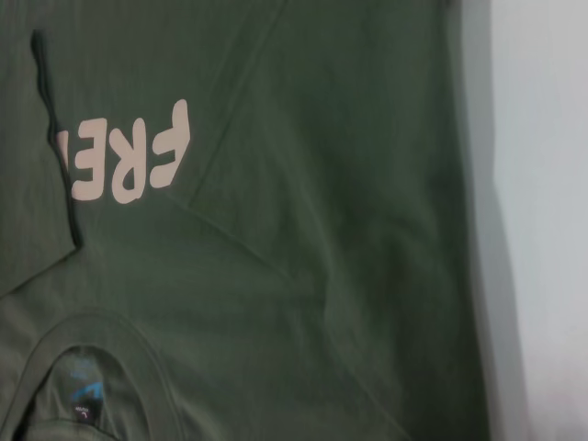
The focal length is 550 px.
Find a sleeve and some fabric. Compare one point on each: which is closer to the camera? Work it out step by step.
Sleeve: at (38, 239), depth ≈ 38.6 cm
Fabric: at (233, 229), depth ≈ 28.0 cm
Compare the depths: 28.0 < 38.6
Closer: fabric
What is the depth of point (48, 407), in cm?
36.2
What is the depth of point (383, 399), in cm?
22.0
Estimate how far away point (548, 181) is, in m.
0.19
